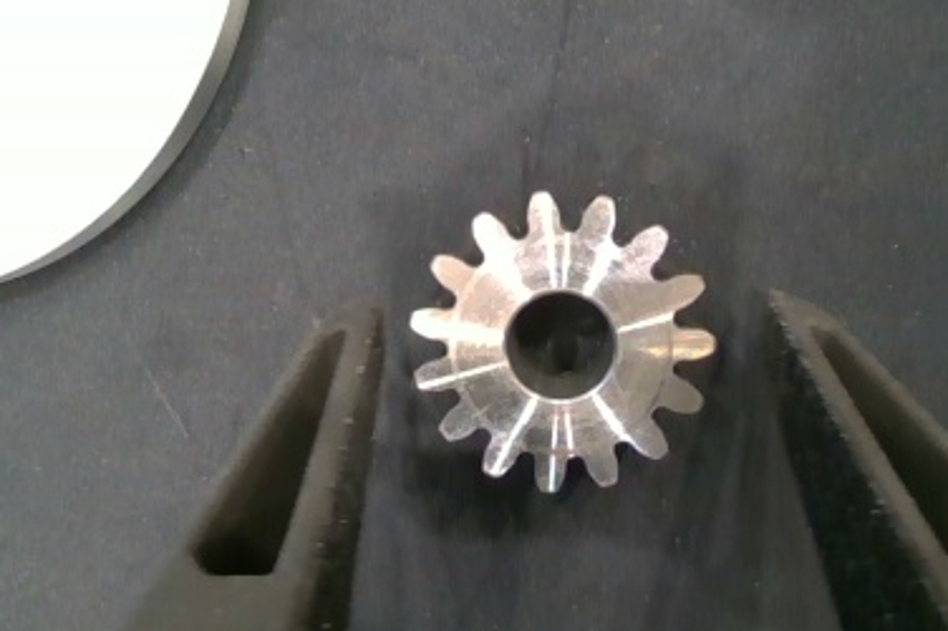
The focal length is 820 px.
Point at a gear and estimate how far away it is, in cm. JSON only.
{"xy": [560, 334], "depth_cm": 12.4}
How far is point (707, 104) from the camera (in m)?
0.129
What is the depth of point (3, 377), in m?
0.149
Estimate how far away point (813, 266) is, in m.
0.132
